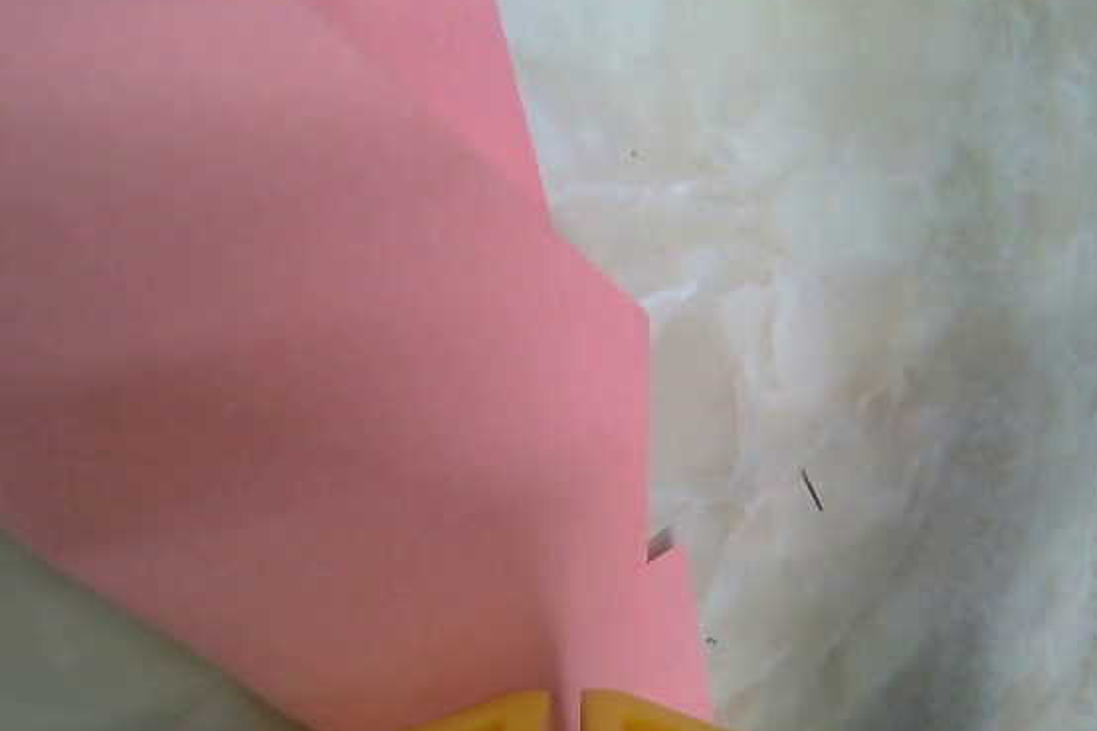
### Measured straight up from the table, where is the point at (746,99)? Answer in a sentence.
It's 0.000m up.

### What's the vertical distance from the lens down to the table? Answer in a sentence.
The camera is at 0.068m.

